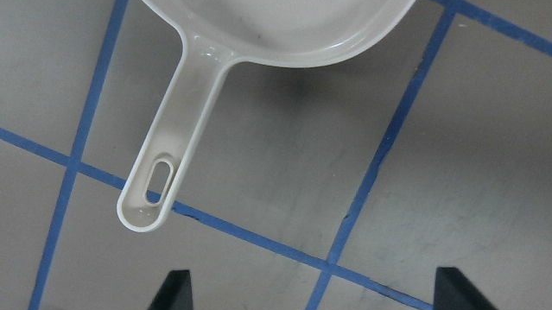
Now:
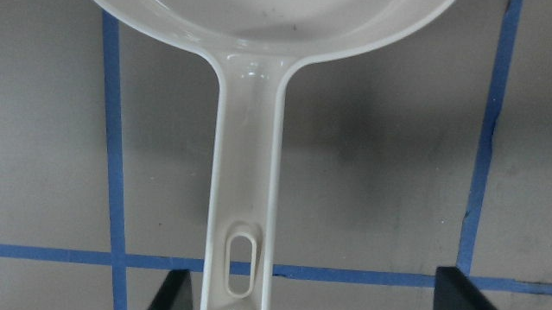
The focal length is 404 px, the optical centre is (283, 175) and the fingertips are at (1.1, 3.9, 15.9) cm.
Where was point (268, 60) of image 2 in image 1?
[222, 48]
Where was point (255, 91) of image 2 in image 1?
[208, 67]
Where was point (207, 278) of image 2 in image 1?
[130, 181]
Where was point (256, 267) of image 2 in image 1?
[168, 188]
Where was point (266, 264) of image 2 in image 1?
[174, 185]
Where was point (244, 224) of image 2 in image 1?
[170, 156]
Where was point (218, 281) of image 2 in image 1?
[138, 188]
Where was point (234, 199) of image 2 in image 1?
[168, 135]
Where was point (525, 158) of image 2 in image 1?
[399, 188]
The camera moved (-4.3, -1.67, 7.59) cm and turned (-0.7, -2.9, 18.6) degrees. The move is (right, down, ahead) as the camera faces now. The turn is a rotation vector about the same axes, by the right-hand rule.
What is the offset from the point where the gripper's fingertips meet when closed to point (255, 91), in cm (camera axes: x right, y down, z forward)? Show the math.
Same point in image 1: (208, 67)
Lens distortion: small
Corrected for the turn = (208, 67) rotated by (0.7, 2.9, -18.6) degrees = (197, 89)
Shift in x = 197 − 255 = -58 px
Pixels from centre = 197 − 283 = -86 px
Depth = (focal length × move right − pixels from centre × move ahead) ÷ shift = (404 × (-4.3) − (-86) × 7.59) ÷ (-58) = (-1737.2 − (-652.74)) ÷ (-58) = -1084.46 ÷ (-58) = 18.7 cm
Right of the camera = (x − centre x) × depth ÷ focal length = (255 − 283) × 18.7 ÷ 404 = -1.3 cm
Down from the camera = (y − centre y) × depth ÷ focal length = (91 − 175) × 18.7 ÷ 404 = -3.9 cm
From the fingertips = (right, down, depth) − fingertips = (-1.3, -3.9, 18.7) − (1.1, 3.9, 15.9) = (-2.4, -7.8, 2.8) cm
Between the fingers? no
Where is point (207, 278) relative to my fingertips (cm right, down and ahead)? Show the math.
Same point in image 1: (130, 181)
Lens distortion: small
Corrected for the turn = (130, 181) rotated by (0.7, 2.9, -18.6) degrees = (162, 220)
Shift in y = 220 − 278 = -58 px
Pixels from centre = 220 − 175 = 45 px
Depth = (focal length × move down − pixels from centre × move ahead) ÷ shift = (404 × (-1.67) − 45 × 7.59) ÷ (-58) = (-674.68 − 341.55) ÷ (-58) = -1016.23 ÷ (-58) = 17.5 cm
Right of the camera = (x − centre x) × depth ÷ focal length = (207 − 283) × 17.5 ÷ 404 = -3.3 cm
Down from the camera = (y − centre y) × depth ÷ focal length = (278 − 175) × 17.5 ÷ 404 = 4.5 cm
From the fingertips = (right, down, depth) − fingertips = (-3.3, 4.5, 17.5) − (1.1, 3.9, 15.9) = (-4.4, 0.6, 1.6) cm
Between the fingers? maybe
